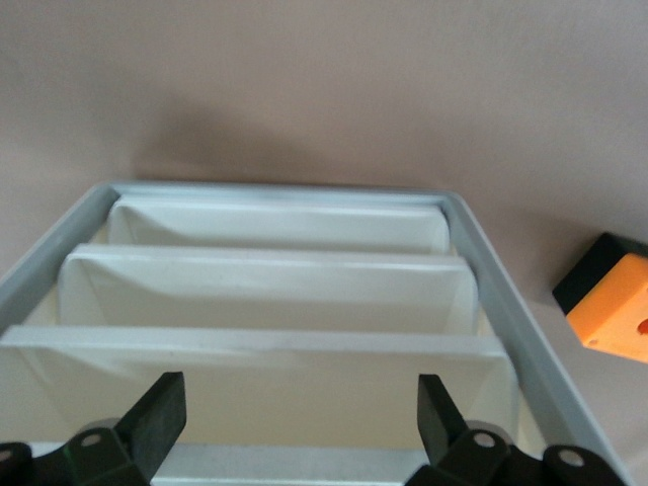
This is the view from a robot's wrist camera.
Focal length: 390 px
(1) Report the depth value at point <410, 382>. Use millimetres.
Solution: 200 millimeters or so.
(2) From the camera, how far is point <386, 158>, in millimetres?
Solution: 298 millimeters from the camera.
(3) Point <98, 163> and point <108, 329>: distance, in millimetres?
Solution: They're about 174 millimeters apart.
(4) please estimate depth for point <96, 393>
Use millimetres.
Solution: Approximately 209 millimeters.
